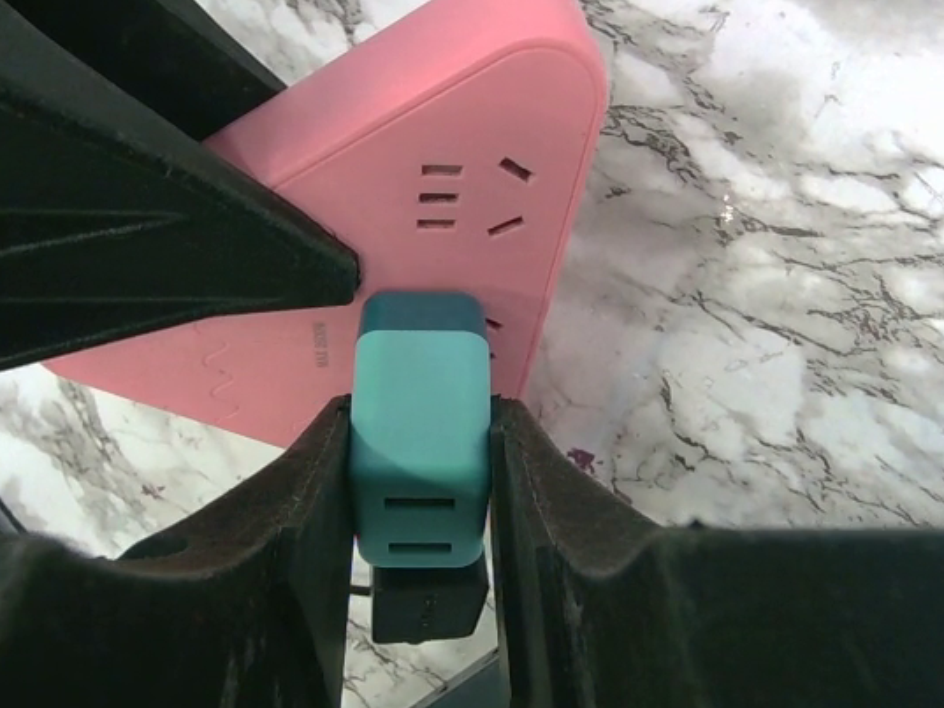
How long is the teal plug (cm)? 5.5 centimeters
Do you know how wide the teal plug is (cm)? 2.4 centimeters
The teal plug at pixel (421,362) and the socket at pixel (436,144): distance (cm)? 4.0 centimeters
i need the depth for the socket
Report lengths in cm. 12.3 centimeters
the depth at the teal plug (cm)? 13.1 centimeters
